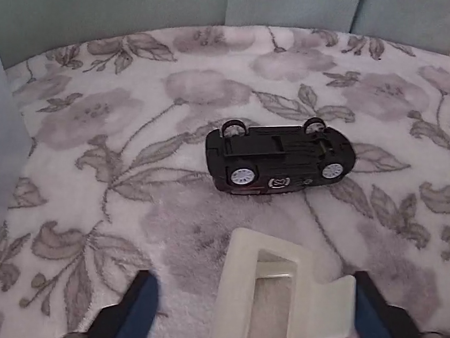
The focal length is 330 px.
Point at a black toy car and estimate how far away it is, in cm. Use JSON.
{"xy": [246, 159], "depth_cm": 14.6}
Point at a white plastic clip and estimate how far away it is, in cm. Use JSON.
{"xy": [321, 314], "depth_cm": 10.6}
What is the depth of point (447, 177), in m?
0.173
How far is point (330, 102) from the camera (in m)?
0.210
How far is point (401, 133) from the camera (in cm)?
19.5
